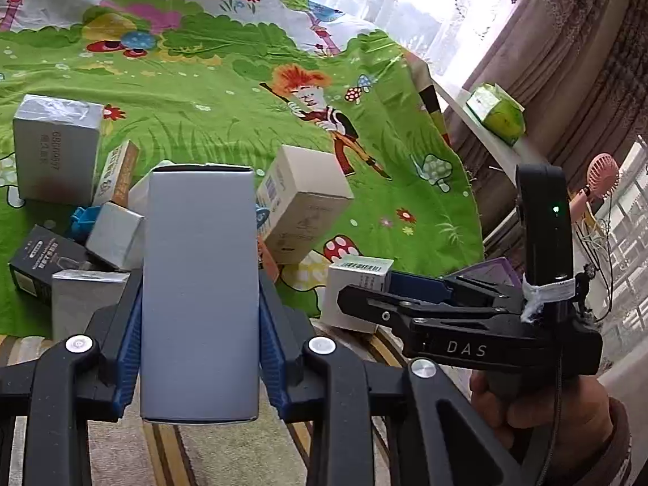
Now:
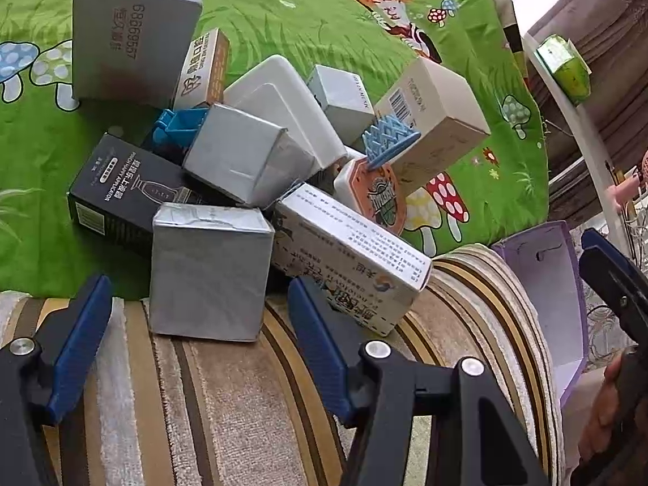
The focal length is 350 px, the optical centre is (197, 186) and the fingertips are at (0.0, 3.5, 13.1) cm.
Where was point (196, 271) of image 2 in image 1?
[78, 308]
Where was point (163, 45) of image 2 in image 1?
[77, 160]
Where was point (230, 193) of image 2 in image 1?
[112, 263]
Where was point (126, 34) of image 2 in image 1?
[50, 152]
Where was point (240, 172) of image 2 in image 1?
[118, 249]
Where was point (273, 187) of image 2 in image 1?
[139, 258]
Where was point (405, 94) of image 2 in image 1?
[274, 178]
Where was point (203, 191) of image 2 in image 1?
[97, 263]
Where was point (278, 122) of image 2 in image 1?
[142, 213]
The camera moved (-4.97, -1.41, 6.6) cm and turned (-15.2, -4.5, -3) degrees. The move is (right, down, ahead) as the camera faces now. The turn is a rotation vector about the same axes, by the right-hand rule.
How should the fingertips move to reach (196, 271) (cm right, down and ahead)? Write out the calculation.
Same point in image 1: (78, 308)
Lens distortion: too large to triangulate
Depth ≈ 11.8 cm
Right of the camera = (x − centre x) × depth ÷ focal length = (196 − 197) × 11.8 ÷ 350 = 0.0 cm
Down from the camera = (y − centre y) × depth ÷ focal length = (271 − 186) × 11.8 ÷ 350 = 2.9 cm
From the fingertips = (right, down, depth) − fingertips = (0.0, 2.9, 11.8) − (0.0, 3.5, 13.1) = (0.0, -0.6, -1.3) cm
Would closing now pinch that exact spot? yes
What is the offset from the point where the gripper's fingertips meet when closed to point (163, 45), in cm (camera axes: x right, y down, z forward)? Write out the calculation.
Same point in image 1: (77, 160)
Lens distortion: too large to triangulate
Depth ≈ 17.9 cm
Right of the camera ≈ -1.9 cm
Down from the camera ≈ -7.7 cm
From the fingertips = (right, down, depth) − fingertips = (-1.9, -7.7, 17.9) − (0.0, 3.5, 13.1) = (-1.9, -11.2, 4.8) cm
Would closing now pinch that exact spot? no
